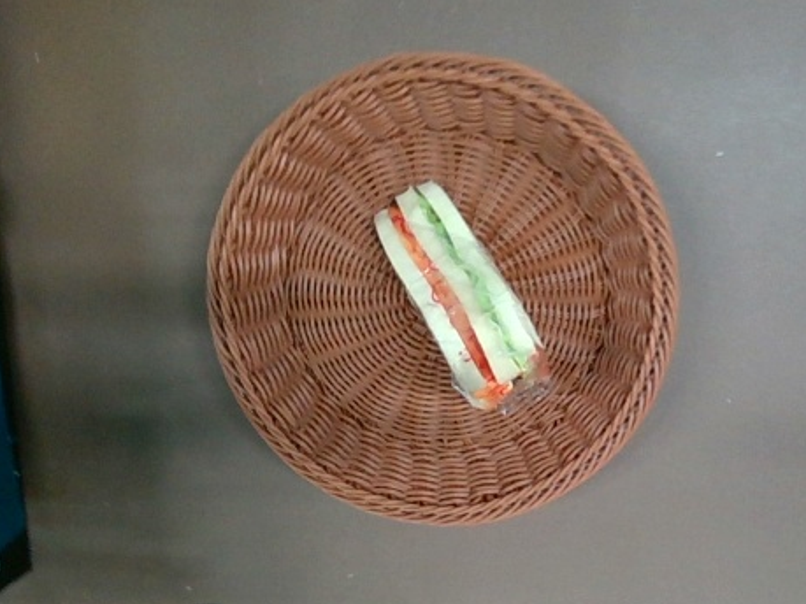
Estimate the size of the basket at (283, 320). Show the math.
Actual span ~ 29.2 cm
Edges: (208, 289), (678, 289)
Span in pixels = 678 - 208 = 470 px
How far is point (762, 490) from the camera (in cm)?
50.9
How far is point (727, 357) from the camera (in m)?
0.480
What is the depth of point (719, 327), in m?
0.473
